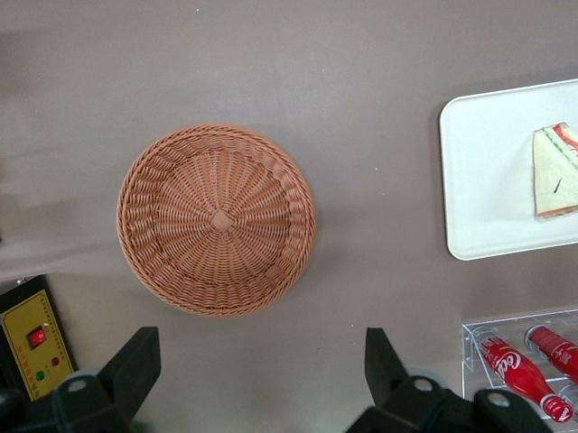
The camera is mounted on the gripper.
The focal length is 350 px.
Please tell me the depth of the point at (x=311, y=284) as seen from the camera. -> 60cm
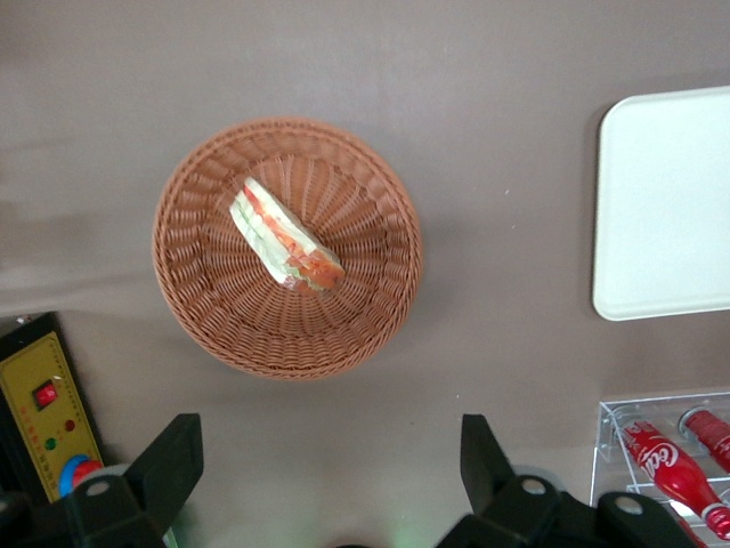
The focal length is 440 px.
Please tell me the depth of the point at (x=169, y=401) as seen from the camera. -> 59cm
